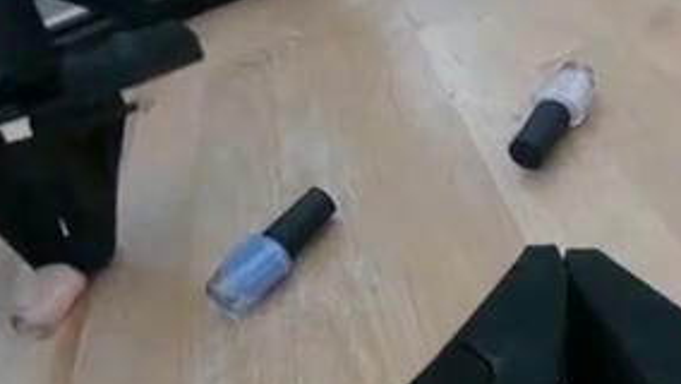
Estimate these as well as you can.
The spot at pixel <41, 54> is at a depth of 0.355 meters.
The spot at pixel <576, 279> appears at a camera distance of 0.090 meters.
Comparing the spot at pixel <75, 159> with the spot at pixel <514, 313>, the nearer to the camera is the spot at pixel <514, 313>.
